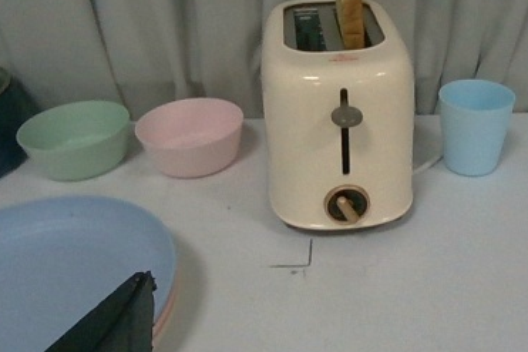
Prompt: What gripper opening do I need for the pink bowl seen at (189, 134)?
Response: 112 mm

Prompt: I'd like the distance from the camera to the pink bowl seen at (189, 134).
Response: 671 mm

